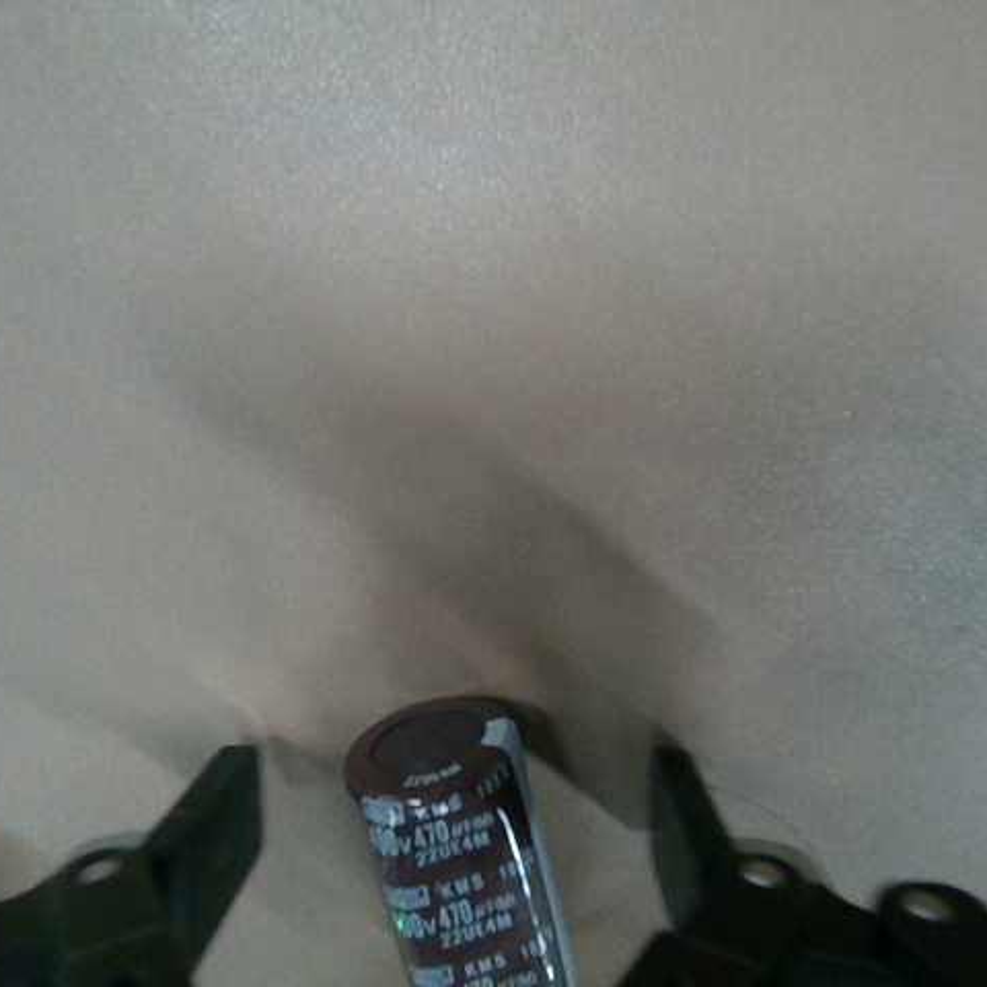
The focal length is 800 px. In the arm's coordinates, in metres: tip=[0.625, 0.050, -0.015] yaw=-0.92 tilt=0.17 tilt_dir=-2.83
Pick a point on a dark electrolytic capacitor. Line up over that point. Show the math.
Dark electrolytic capacitor: at (436, 776)
Going straight down, the gripper lands at: (454, 803)
Offset right in the picture ≈ 0.002 m
Offset up in the picture ≈ 0.027 m
Picture right, in the arm's axes = (cos(yaw), sin(yaw)) = (cos(-0.92), sin(-0.92)) = (0.606, -0.796)
Picture up, in the arm's axes = (-sin(yaw), cos(yaw)) = (0.796, 0.606)
Move = offset right × picture right + offset up × picture up = 0.002 × (0.606, -0.796) + 0.027 × (0.796, 0.606) = (0.023, 0.015) m
Goal = tip + move = (0.625, 0.050) + (0.023, 0.015) = (0.648, 0.065) m
Distance to move = √(0.023² + 0.015²) = 0.027 m
Already lined up (within 0.02 m)? 0.027 ≥ 0.02, so no
